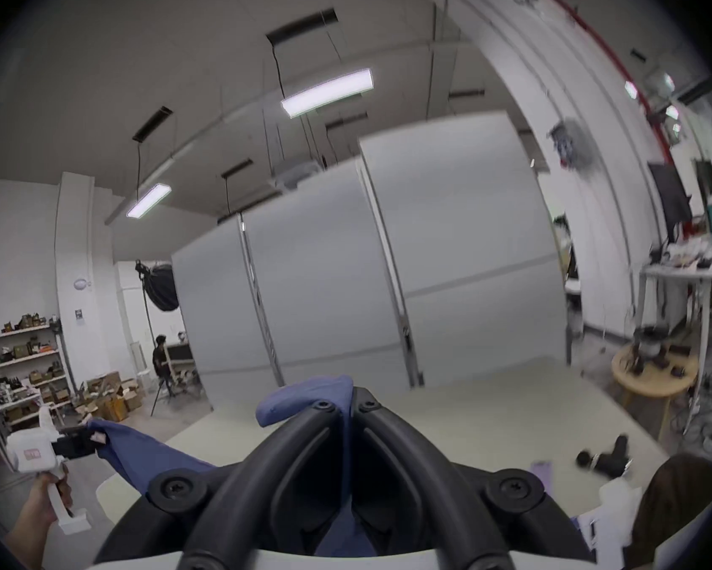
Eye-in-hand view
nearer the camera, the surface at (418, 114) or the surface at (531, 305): The surface at (531, 305).
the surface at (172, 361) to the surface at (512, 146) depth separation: 7.2 ft.
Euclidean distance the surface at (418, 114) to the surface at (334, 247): 22.9 ft.
